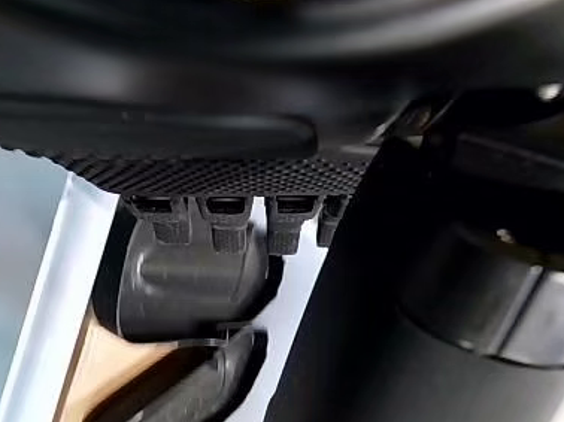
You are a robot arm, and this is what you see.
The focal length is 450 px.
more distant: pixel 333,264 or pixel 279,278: pixel 279,278
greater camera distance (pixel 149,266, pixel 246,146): pixel 149,266
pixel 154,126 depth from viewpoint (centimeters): 6.2
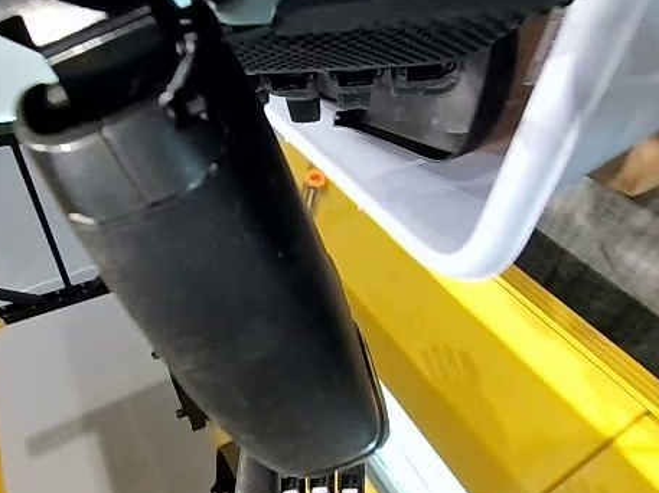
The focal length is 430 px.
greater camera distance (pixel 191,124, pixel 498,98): pixel 498,98
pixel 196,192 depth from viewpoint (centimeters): 6.4
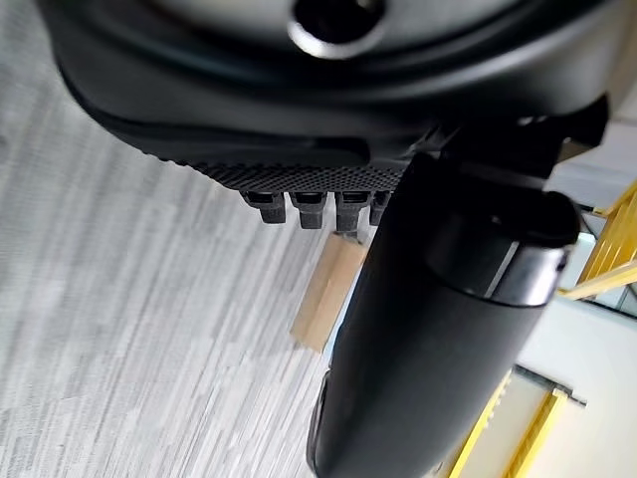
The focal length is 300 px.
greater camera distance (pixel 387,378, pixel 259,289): pixel 259,289
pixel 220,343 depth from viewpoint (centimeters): 108.2
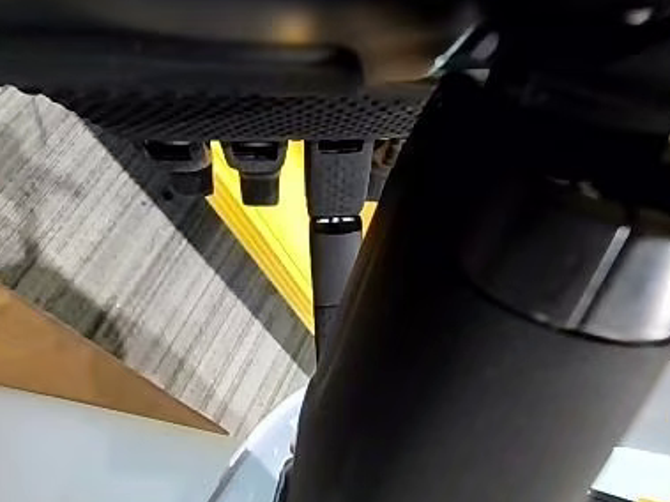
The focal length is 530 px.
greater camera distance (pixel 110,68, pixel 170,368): pixel 170,368
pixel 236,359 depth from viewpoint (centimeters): 79.1
